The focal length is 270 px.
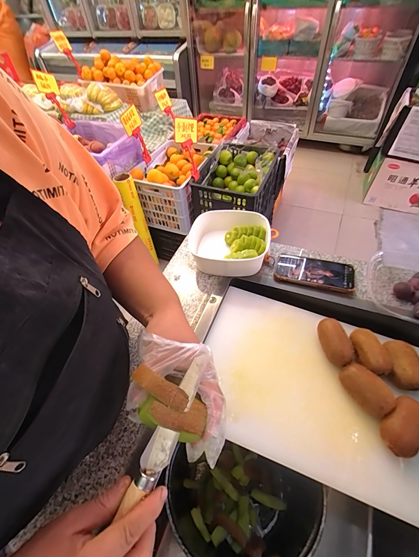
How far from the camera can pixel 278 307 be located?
53.9cm

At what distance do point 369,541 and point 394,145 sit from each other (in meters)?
1.62

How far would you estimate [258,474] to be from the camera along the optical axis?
0.52m

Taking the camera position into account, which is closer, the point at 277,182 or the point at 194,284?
the point at 194,284

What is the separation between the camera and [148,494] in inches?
8.72

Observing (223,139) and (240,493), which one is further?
(223,139)

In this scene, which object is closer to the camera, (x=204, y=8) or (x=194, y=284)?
(x=194, y=284)

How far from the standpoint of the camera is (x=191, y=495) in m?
0.49

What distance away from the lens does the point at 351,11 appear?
1350 millimetres

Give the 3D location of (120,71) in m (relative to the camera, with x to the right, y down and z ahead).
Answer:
(-0.501, -1.162, 1.544)

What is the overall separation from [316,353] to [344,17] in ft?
6.01

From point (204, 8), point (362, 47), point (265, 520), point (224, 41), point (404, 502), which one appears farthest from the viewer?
point (224, 41)

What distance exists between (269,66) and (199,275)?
2249mm

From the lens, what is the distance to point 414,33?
119.2 cm

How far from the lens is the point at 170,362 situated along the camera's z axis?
26.7cm

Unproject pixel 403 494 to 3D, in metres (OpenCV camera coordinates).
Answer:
(0.259, 0.290, 0.344)

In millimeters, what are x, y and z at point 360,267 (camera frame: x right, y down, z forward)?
(316, -21, 559)

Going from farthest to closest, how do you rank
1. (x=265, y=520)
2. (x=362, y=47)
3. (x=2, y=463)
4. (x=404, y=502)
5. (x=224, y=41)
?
(x=224, y=41), (x=362, y=47), (x=265, y=520), (x=404, y=502), (x=2, y=463)

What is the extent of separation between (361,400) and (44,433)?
0.41 m

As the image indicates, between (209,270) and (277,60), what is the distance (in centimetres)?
218.3

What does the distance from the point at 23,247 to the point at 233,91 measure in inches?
111.79

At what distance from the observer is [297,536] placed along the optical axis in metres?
0.44

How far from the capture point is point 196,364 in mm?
251
